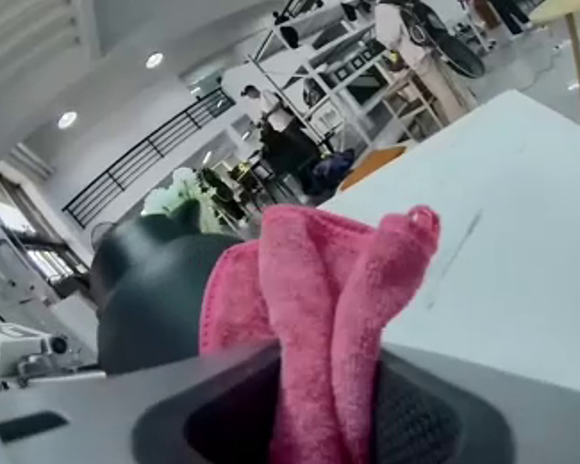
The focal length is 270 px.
Of the point at (482,91) and the pink cloth at (322,290), the camera is closer to the pink cloth at (322,290).
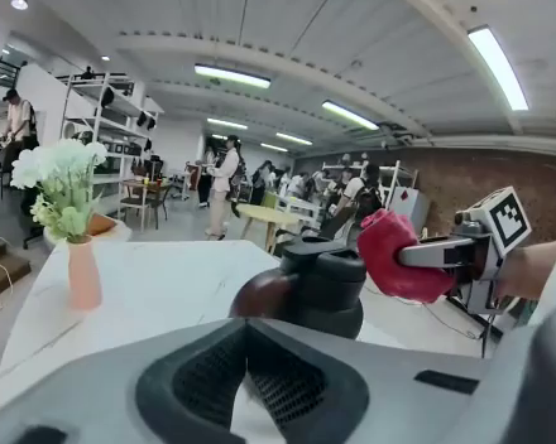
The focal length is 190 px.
Of the kettle at (316,290) and the point at (116,141), the camera is closer to the kettle at (316,290).
